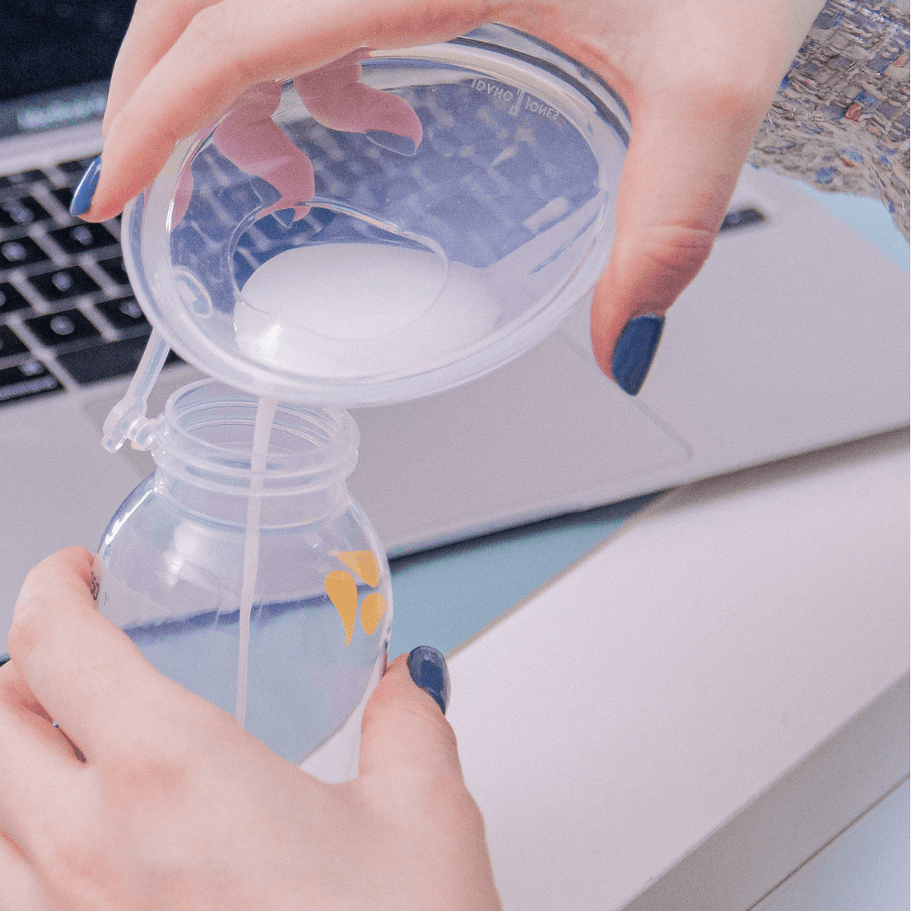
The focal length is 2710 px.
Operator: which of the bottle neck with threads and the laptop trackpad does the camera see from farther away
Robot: the laptop trackpad
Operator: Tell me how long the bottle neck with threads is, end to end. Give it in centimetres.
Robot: around 3.9 centimetres
